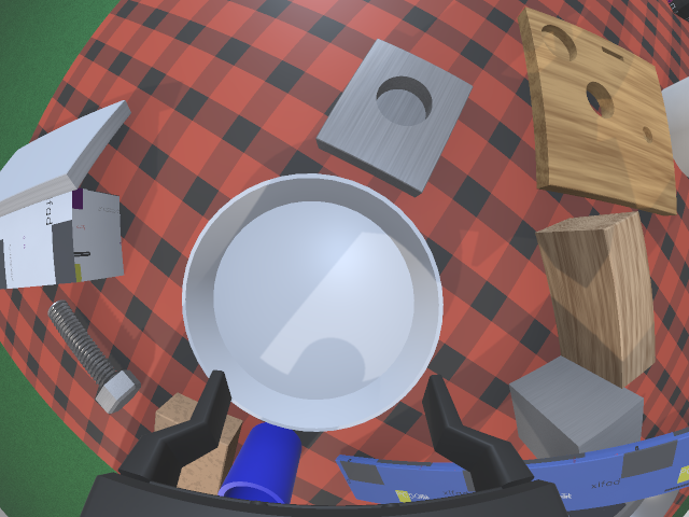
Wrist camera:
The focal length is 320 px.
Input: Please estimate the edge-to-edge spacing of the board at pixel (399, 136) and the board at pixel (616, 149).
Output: 52 mm
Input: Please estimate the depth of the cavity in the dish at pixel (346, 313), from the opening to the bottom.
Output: 18 mm
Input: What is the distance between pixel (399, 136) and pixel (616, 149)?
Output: 164 mm
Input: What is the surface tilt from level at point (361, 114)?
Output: 0°
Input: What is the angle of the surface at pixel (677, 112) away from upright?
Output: 1°
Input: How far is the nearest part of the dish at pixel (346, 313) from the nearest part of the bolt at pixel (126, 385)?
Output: 65 mm
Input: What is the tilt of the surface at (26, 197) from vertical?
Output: 39°
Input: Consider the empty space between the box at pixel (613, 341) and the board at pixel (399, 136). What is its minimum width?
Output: 80 mm
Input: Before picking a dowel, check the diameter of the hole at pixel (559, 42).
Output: 33 mm
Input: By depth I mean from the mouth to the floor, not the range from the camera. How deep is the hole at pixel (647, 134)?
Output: 7 mm
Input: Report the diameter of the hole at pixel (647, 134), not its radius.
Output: 14 mm
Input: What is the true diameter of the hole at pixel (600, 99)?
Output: 30 mm
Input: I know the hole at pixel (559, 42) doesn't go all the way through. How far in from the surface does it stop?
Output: 10 mm
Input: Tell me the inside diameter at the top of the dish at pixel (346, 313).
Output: 136 mm
